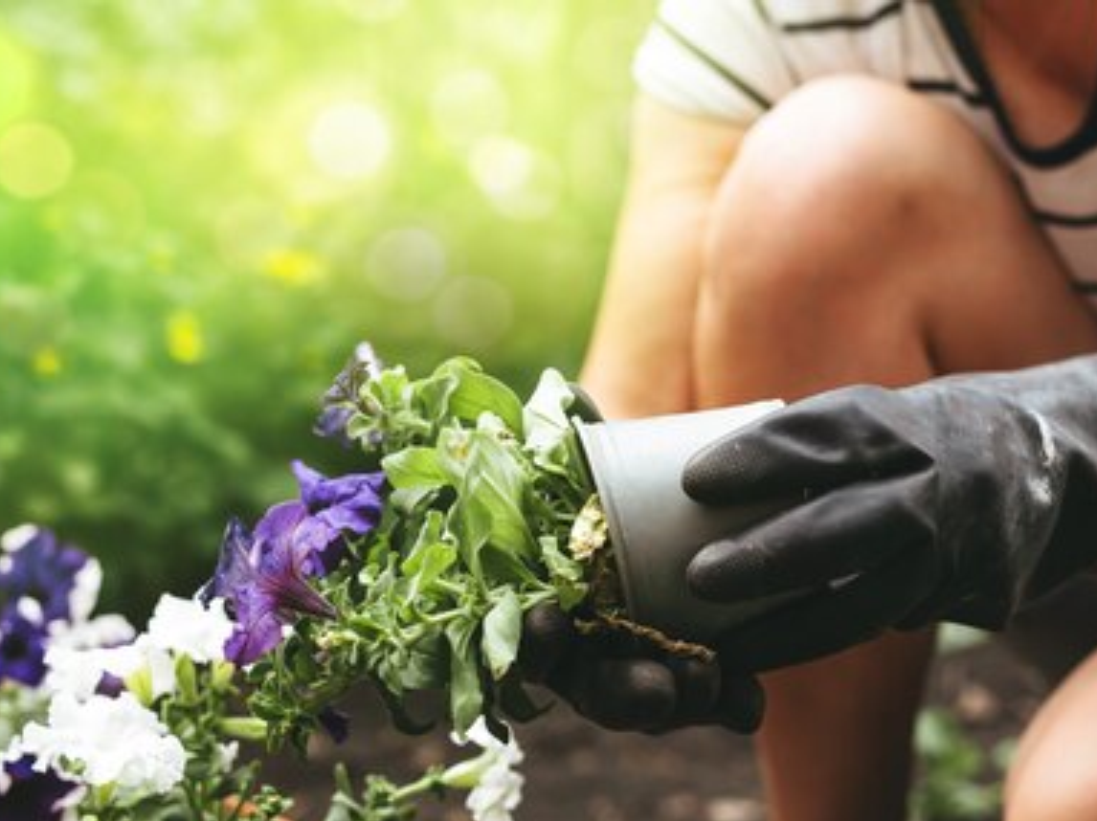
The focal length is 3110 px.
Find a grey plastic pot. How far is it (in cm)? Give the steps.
Pixel: (667, 515)
Endpoints: (653, 417), (684, 638)
Size in the image = sqrt((684 - 653)^2 + (638 - 417)^2) = 223 px
Physical size ≈ 9.5 cm
Depth = focal length * physical size / size in the image = 3110 * 9.5 / 223 = 132.5 cm
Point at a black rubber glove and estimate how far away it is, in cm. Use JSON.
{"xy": [1006, 495], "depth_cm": 136.8}
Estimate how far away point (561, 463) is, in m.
1.36
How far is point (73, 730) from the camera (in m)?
1.39
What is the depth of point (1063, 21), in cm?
163.7
